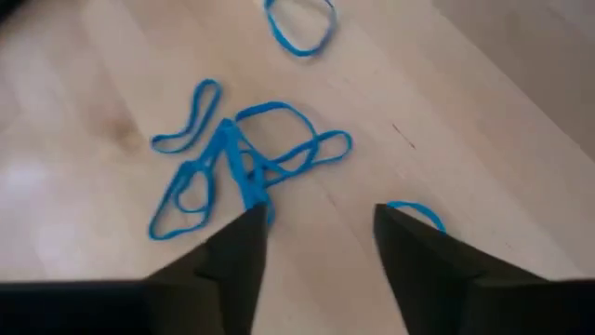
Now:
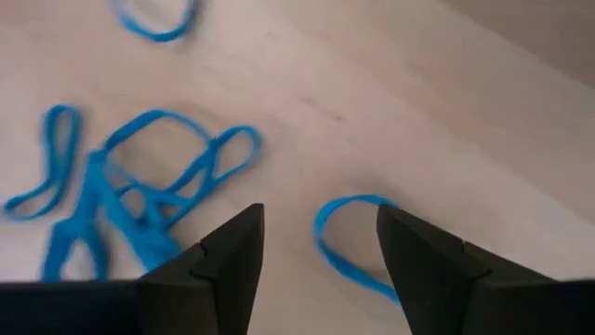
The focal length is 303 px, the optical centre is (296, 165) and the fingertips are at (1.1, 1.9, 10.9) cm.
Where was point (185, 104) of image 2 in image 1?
[302, 104]
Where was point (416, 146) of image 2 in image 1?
[467, 181]
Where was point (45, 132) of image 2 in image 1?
[193, 96]
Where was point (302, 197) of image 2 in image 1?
[371, 193]
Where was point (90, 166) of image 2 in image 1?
[220, 128]
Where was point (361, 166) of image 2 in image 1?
[421, 183]
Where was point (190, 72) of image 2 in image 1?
[311, 83]
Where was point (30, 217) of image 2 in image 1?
[166, 152]
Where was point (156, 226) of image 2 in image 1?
[258, 183]
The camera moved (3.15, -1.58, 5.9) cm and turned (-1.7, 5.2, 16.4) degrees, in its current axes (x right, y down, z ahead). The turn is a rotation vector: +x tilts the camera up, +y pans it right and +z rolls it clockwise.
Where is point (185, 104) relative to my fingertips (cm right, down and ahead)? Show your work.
Match in image 1: (302, 104)
Lens distortion: small
Without the rotation = (302, 104) rotated by (1.7, -5.2, -16.4) degrees = (256, 99)
Shift in x = 256 - 185 = 71 px
Pixels from centre = 256 - 296 = -40 px
Depth = (focal length * move right - pixels from centre * move ahead) / shift = (303 * 3.15 - (-40) * 5.9) / 71 = (954.45 - (-236)) / 71 = 1190.45 / 71 = 16.8 cm
Right of the camera = (x - centre x) * depth / focal length = (185 - 296) * 16.8 / 303 = -6.2 cm
Down from the camera = (y - centre y) * depth / focal length = (104 - 165) * 16.8 / 303 = -3.4 cm
Offset = (right, down, depth) - fingertips = (-6.2, -3.4, 16.8) - (1.1, 1.9, 10.9) = (-7.3, -5.3, 5.9) cm
Would closing now pinch that exact spot? no
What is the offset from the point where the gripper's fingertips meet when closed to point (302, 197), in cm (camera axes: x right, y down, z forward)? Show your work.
Match in image 1: (371, 193)
Lens distortion: small
Without the rotation = (371, 193) rotated by (1.7, -5.2, -16.4) degrees = (346, 166)
Shift in x = 346 - 302 = 44 px
Pixels from centre = 346 - 296 = 50 px
Depth = (focal length * move right - pixels from centre * move ahead) / shift = (303 * 3.15 - 50 * 5.9) / 44 = (954.45 - 295) / 44 = 659.45 / 44 = 15.0 cm
Right of the camera = (x - centre x) * depth / focal length = (302 - 296) * 15.0 / 303 = 0.3 cm
Down from the camera = (y - centre y) * depth / focal length = (197 - 165) * 15.0 / 303 = 1.6 cm
Offset = (right, down, depth) - fingertips = (0.3, 1.6, 15.0) - (1.1, 1.9, 10.9) = (-0.8, -0.3, 4.1) cm
Would closing now pinch that exact spot? no
